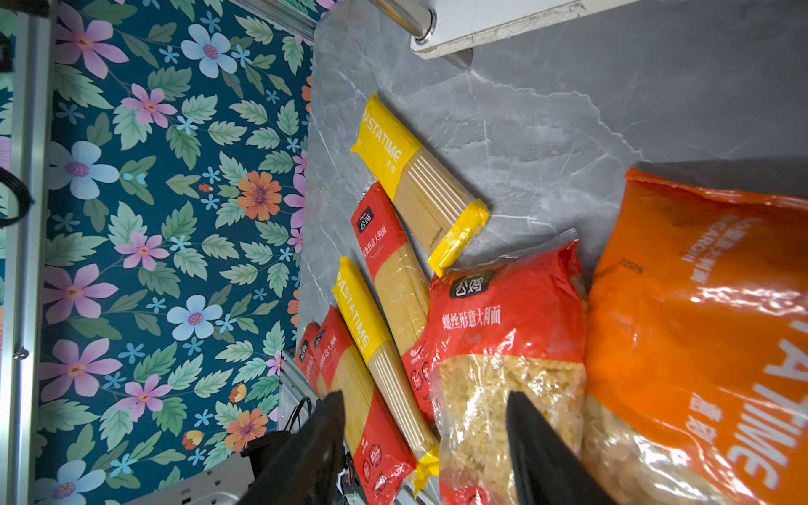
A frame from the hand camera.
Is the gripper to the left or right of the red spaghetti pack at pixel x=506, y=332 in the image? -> left
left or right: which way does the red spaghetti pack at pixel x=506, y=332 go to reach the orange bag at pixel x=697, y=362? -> right
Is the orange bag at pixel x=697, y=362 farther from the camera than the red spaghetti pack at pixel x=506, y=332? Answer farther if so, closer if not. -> closer
